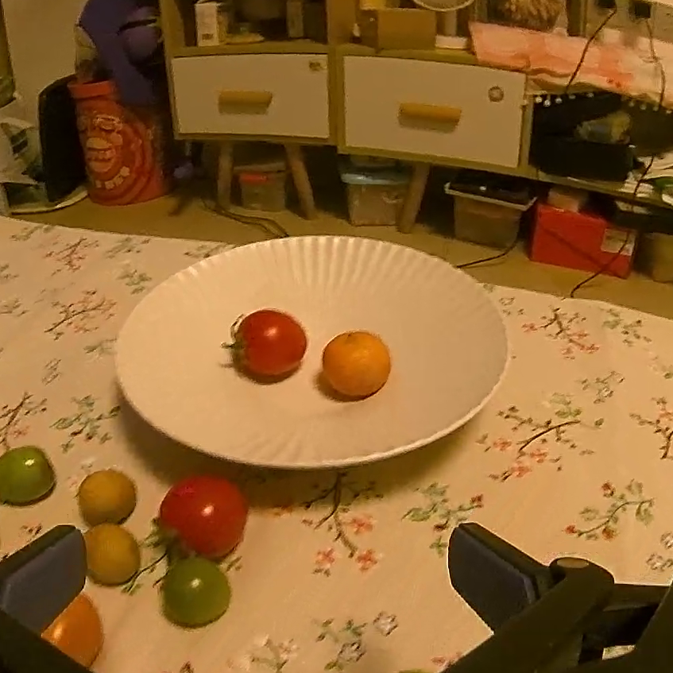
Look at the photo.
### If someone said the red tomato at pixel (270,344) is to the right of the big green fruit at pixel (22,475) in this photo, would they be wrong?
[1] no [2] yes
1

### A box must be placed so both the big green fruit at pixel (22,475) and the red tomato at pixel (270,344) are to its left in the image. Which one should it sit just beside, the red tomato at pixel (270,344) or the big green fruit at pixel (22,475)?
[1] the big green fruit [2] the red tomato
2

